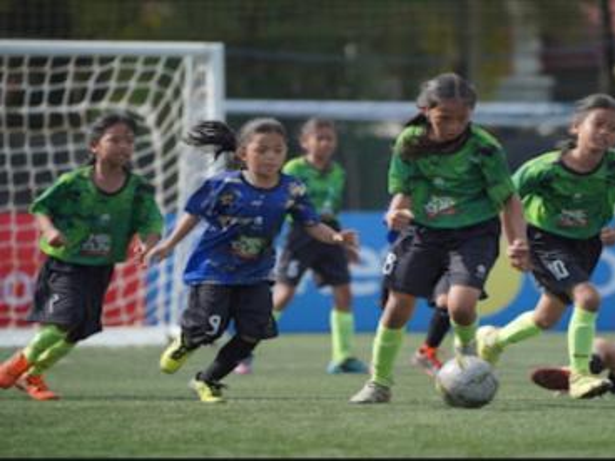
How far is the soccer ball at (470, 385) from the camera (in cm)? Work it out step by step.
Edge pixels: (435, 381), (498, 381)
Physical size ≈ 31.2 cm
Apparent size = 498 - 435 = 63 px
Focal length ≈ 3420 px
Depth = focal length · physical size / apparent size = 3420 · 31.2 / 63 = 1693.7 cm
